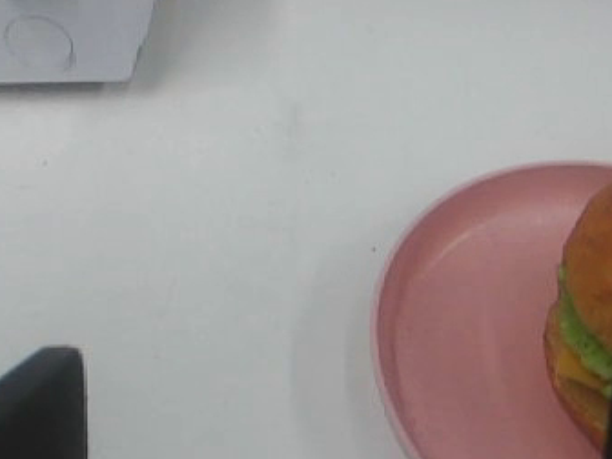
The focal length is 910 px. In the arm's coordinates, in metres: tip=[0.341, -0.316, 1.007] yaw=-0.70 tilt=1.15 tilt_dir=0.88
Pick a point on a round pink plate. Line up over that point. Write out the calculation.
Round pink plate: at (474, 359)
Spot straight below the gripper: below the picture
Offset right in the picture: about 0.057 m
Offset up in the picture: about 0.170 m
Picture right, in the arm's axes = (cos(yaw), sin(yaw)) = (cos(-0.70), sin(-0.70)) = (0.765, -0.644)
Picture up, in the arm's axes = (-sin(yaw), cos(yaw)) = (0.644, 0.765)
Move = offset right * picture right + offset up * picture up = 0.057 * (0.765, -0.644) + 0.170 * (0.644, 0.765) = (0.153, 0.093) m
Target = tip + move = (0.341, -0.316) + (0.153, 0.093) = (0.494, -0.223) m
Distance to move = sqrt(0.153^2 + 0.093^2) = 0.179 m
Lined up before moving (within 0.02 m)? 0.179 >= 0.02, so no
